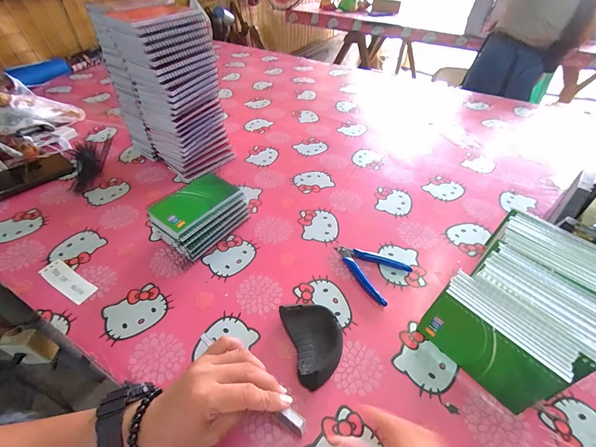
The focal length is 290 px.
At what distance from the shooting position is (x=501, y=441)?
1.015ft

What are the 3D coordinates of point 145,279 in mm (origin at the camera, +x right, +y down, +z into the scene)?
(-234, 86, 444)

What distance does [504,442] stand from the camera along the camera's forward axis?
309 mm

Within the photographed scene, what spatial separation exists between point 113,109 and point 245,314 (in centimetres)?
78.2

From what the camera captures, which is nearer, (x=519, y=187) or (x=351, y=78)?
(x=519, y=187)

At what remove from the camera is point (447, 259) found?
48.0 cm

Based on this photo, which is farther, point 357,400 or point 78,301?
point 78,301

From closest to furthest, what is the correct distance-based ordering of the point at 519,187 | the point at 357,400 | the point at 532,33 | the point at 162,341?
the point at 357,400 → the point at 162,341 → the point at 519,187 → the point at 532,33

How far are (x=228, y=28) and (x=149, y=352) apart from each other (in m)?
1.837

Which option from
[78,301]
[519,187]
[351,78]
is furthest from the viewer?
[351,78]

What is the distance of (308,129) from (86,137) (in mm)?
563

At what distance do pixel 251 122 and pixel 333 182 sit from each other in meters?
0.334

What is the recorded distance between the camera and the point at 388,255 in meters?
0.485

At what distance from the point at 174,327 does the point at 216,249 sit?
137mm

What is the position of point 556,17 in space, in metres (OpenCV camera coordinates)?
(1.130, -0.904, 1.265)

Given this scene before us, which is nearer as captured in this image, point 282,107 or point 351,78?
point 282,107

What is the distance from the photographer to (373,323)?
1.316 ft

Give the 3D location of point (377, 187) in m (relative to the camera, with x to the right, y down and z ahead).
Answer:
(0.169, -0.077, 0.613)

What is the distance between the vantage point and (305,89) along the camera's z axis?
3.296 ft

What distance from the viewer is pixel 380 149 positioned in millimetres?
718

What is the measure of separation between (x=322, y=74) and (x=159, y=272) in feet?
3.290

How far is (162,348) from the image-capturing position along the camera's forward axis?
37.3 centimetres

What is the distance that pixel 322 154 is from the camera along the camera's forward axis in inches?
27.68
